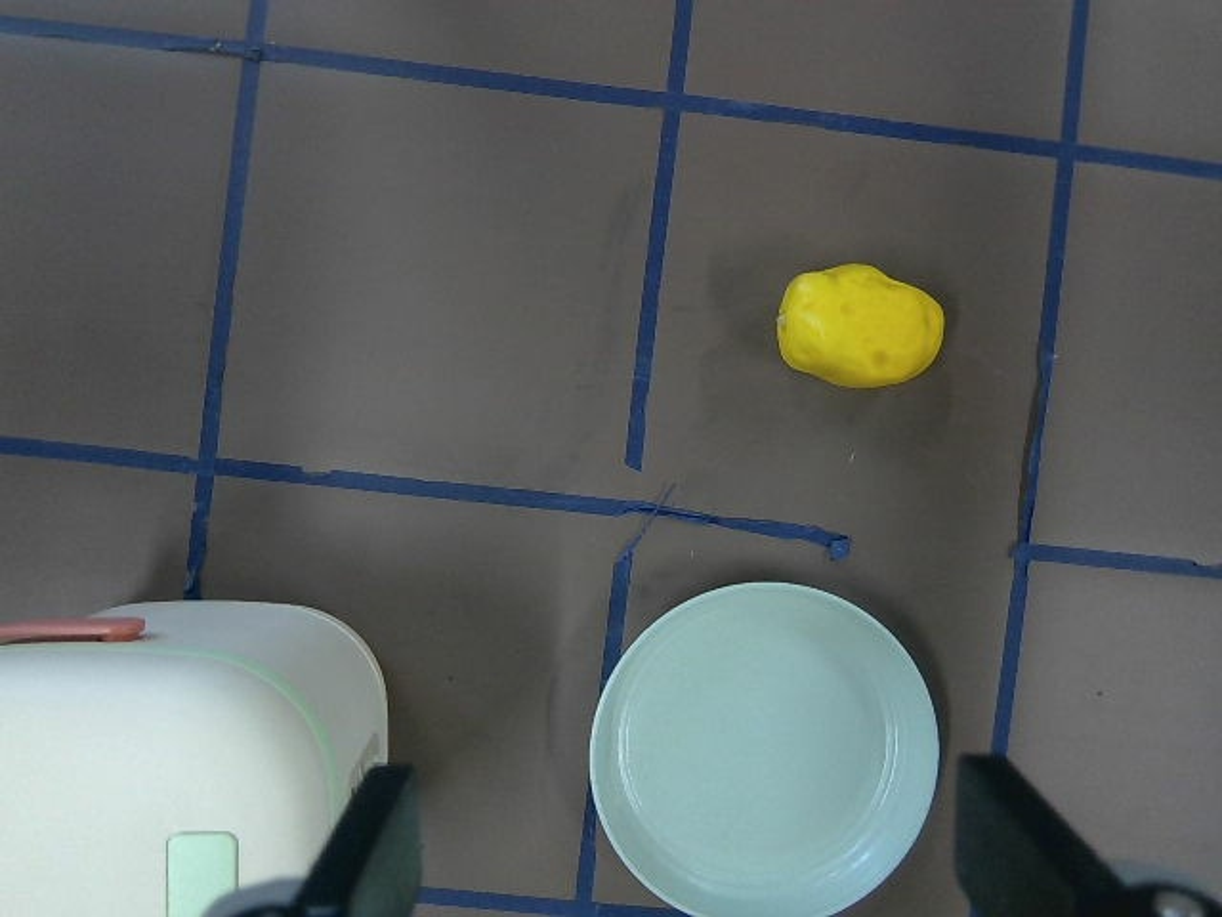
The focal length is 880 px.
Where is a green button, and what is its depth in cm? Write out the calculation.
Location: (201, 858)
Edges: (168, 874), (235, 874)
Apparent span = 235 - 168 = 67 px
Physical span ≈ 2.4 cm
Distance = focal length * physical span / apparent span = 880 * 2.4 / 67 = 31.5 cm
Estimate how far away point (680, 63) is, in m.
0.511
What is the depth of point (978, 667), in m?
0.525
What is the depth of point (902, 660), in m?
0.502
